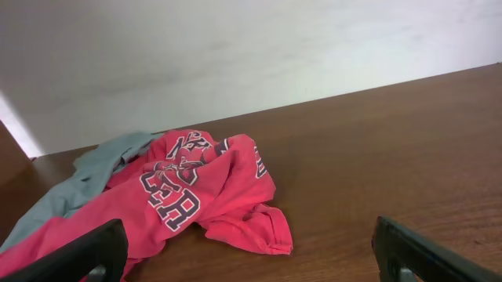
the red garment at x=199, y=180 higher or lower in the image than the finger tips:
Higher.
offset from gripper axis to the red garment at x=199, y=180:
Left by 5.8cm and down by 9.3cm.
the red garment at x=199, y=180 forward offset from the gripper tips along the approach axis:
16.6cm.
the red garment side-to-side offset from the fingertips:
Left by 5.8cm.
